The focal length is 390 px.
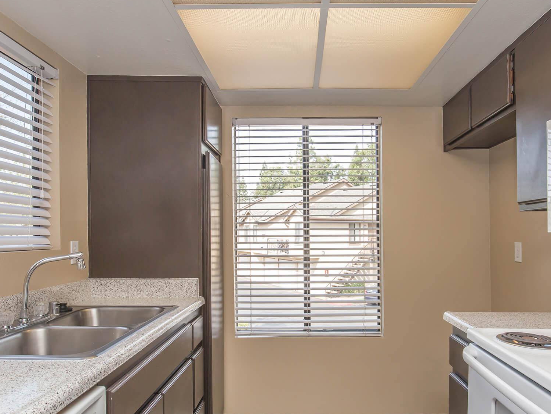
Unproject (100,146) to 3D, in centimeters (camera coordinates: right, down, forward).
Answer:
(-97, -34, 231)

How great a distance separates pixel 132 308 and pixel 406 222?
1.83 m

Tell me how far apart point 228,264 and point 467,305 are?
1723mm

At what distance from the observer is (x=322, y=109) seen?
2795mm

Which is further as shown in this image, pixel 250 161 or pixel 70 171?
pixel 250 161

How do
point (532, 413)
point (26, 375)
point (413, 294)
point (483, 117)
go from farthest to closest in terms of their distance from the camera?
1. point (413, 294)
2. point (483, 117)
3. point (26, 375)
4. point (532, 413)

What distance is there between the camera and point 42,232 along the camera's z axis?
197cm

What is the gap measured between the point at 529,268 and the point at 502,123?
89cm

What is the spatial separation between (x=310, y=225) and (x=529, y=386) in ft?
6.10

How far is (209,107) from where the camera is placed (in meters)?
2.43

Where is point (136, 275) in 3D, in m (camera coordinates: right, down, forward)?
(-0.78, 0.39, 2.28)

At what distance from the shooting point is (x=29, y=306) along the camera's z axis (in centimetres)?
181

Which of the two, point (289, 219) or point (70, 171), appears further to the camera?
point (289, 219)

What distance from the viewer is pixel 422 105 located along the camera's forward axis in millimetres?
2713

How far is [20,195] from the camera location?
6.02 feet

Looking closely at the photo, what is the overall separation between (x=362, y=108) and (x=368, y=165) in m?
0.41

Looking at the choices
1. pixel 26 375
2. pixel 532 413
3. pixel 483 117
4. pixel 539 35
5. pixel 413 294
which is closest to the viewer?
pixel 532 413

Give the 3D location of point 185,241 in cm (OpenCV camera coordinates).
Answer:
(-50, 20, 226)

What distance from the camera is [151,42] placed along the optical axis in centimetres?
192

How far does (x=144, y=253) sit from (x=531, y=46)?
85.9 inches

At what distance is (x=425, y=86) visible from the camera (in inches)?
92.1

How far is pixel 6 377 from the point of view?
106 cm

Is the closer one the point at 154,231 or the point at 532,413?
the point at 532,413
